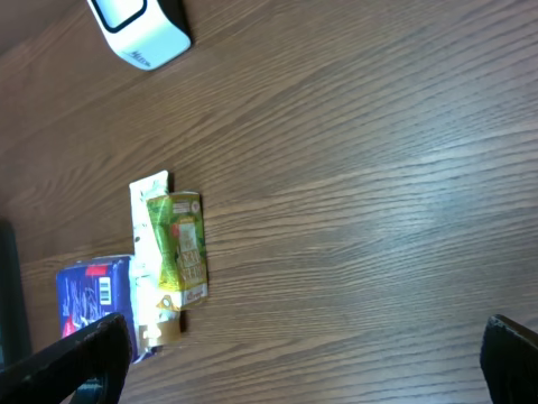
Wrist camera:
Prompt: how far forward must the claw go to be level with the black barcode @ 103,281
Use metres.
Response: 0.294

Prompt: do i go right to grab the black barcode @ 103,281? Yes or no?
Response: No.

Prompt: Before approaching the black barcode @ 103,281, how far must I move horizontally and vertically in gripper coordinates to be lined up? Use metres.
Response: left: 0.251, then down: 0.207

